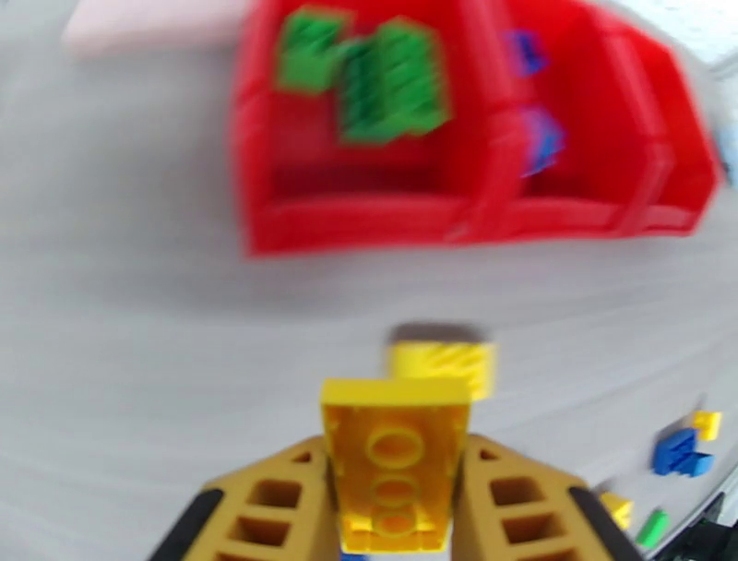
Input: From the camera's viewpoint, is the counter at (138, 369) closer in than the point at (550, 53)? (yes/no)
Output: yes
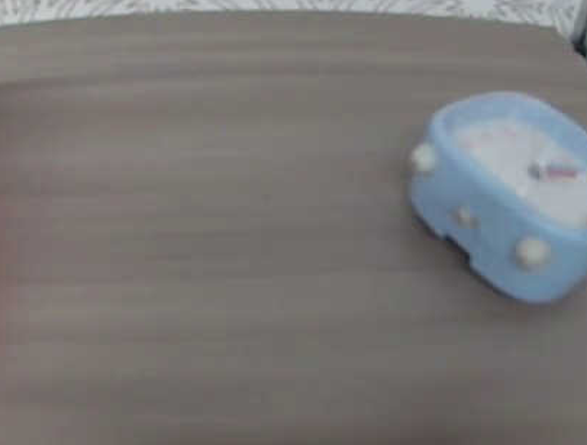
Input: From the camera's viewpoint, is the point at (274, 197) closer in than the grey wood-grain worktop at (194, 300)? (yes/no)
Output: no
